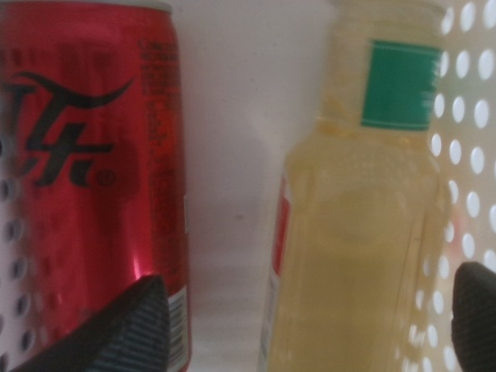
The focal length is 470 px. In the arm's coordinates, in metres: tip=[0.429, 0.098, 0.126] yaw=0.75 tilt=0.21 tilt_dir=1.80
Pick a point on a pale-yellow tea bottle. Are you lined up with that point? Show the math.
Pale-yellow tea bottle: at (354, 238)
Going straight down, the gripper lands at: (300, 260)
Error right in the picture ≈ 0.018 m
Error up in the picture ≈ 0.008 m
Picture right, in the arm's axes = (cos(yaw), sin(yaw)) = (cos(0.75), sin(0.75)) = (0.732, 0.682)
Picture up, in the arm's axes = (-sin(yaw), cos(yaw)) = (-0.682, 0.732)
Move = error right * picture right + error up * picture up = 0.018 * (0.732, 0.682) + 0.008 * (-0.682, 0.732) = (0.008, 0.018) m
Goal = tip + move = (0.429, 0.098) + (0.008, 0.018) = (0.437, 0.116) m
Length of the move = sqrt(0.008^2 + 0.018^2) = 0.01970 m
Lined up (within 0.02 m)? 0.01970 < 0.02, so yes
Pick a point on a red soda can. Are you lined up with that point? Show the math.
Red soda can: at (92, 165)
Going straight down, the gripper lands at: (300, 260)
Error right in the picture ≈ -0.063 m
Error up in the picture ≈ 0.034 m
Picture right, in the arm's axes = (cos(yaw), sin(yaw)) = (cos(0.75), sin(0.75)) = (0.732, 0.682)
Picture up, in the arm's axes = (-sin(yaw), cos(yaw)) = (-0.682, 0.732)
Move = error right * picture right + error up * picture up = -0.063 * (0.732, 0.682) + 0.034 * (-0.682, 0.732) = (-0.069, -0.018) m
Goal = tip + move = (0.429, 0.098) + (-0.069, -0.018) = (0.360, 0.080) m
Length of the move = sqrt((-0.069)^2 + (-0.018)^2) = 0.071 m
Lined up (within 0.02 m)? 0.071 >= 0.02, so no
